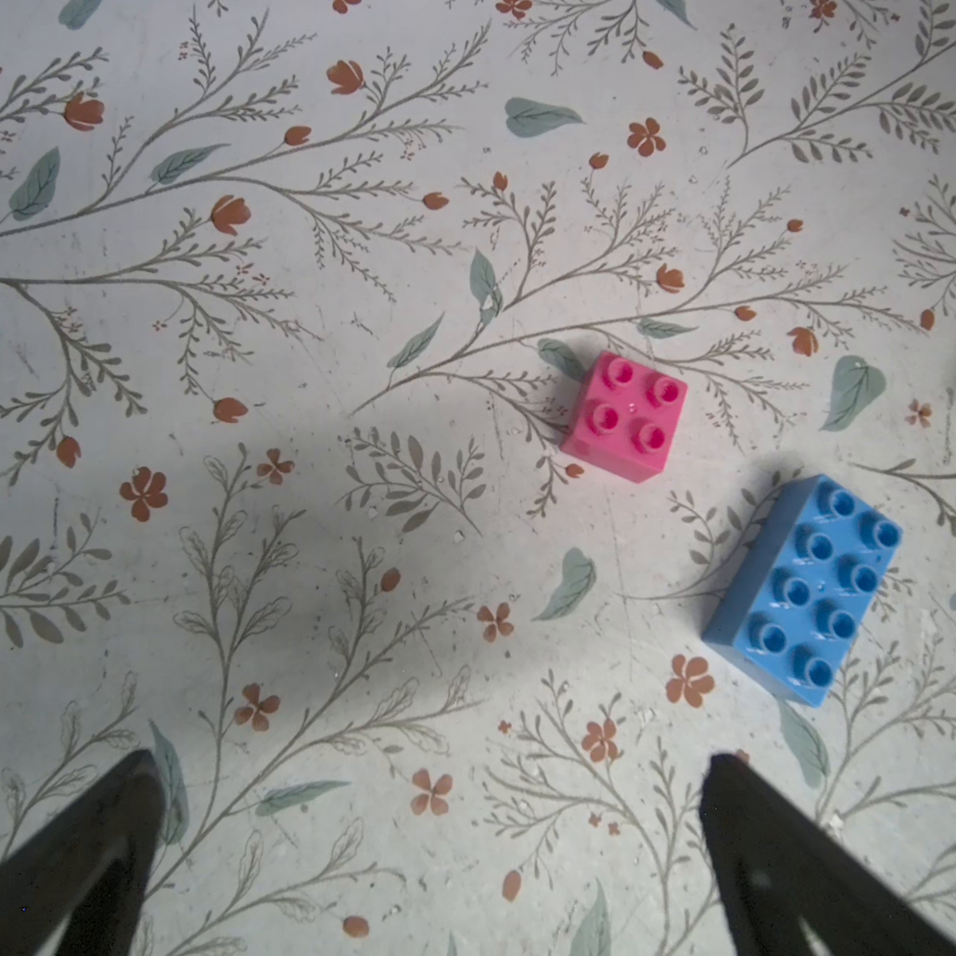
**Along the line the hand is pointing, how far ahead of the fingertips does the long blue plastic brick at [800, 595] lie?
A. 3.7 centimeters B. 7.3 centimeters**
B

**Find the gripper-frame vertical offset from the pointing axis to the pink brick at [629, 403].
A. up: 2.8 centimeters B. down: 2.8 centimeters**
A

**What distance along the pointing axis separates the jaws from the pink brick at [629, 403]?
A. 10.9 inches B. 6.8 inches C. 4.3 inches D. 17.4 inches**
C

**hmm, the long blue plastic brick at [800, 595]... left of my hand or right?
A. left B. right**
B

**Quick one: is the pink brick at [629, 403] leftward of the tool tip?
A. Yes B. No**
B

